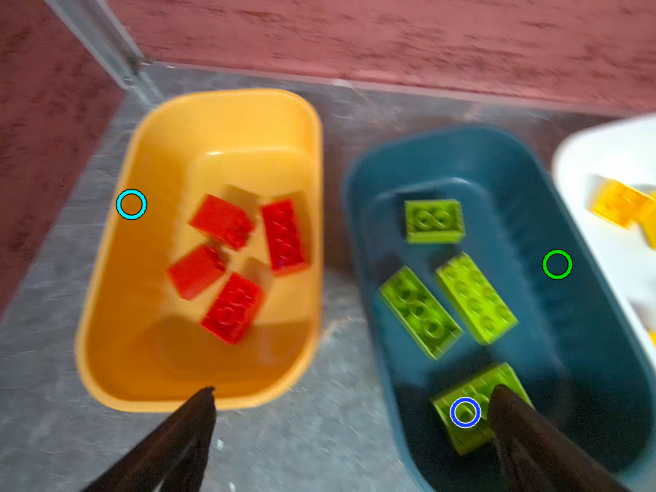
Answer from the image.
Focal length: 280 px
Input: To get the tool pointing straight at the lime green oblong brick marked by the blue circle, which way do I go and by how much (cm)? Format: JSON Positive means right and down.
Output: {"right_cm": 8.4, "down_cm": 10.6}
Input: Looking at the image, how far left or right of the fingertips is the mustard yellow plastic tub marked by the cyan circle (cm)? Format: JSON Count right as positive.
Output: {"right_cm": -18.0}
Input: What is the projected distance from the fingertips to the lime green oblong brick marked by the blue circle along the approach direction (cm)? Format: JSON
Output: {"answer_cm": 6.7}
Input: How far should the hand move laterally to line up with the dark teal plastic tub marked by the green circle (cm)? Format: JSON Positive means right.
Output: {"right_cm": 16.4}
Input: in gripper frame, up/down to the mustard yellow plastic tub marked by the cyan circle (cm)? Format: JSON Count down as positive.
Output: {"down_cm": -1.2}
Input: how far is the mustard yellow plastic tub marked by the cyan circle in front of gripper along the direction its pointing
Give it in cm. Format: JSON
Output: {"answer_cm": 16.0}
